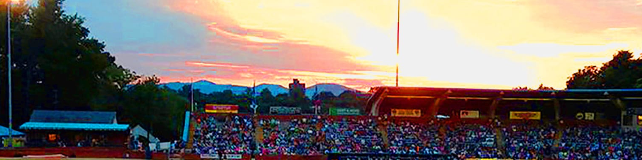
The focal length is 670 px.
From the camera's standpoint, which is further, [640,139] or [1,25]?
[1,25]

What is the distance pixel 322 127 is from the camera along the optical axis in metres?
69.9

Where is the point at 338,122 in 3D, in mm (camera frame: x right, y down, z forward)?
(1902, 4517, 70984)

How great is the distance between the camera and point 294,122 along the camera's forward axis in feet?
234

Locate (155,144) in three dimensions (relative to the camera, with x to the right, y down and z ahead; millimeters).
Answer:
(-17479, 6844, 72002)

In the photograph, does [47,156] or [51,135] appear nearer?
[47,156]

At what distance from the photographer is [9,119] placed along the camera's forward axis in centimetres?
5972

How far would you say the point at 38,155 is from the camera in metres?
59.2

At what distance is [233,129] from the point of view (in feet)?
225

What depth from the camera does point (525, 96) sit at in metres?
66.9

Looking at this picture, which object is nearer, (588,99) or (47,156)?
(47,156)

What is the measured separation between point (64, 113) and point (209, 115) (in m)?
14.9

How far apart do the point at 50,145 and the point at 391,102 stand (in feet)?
113

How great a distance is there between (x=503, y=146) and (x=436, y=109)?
8.54 metres

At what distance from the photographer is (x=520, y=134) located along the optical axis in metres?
68.3

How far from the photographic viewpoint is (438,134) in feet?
224

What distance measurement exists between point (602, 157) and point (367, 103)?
1034 inches

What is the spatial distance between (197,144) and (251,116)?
8665 millimetres

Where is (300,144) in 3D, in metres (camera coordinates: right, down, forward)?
(-1.96, 6.35, 66.05)

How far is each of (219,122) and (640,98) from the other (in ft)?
136

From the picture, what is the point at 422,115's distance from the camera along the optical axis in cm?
7381
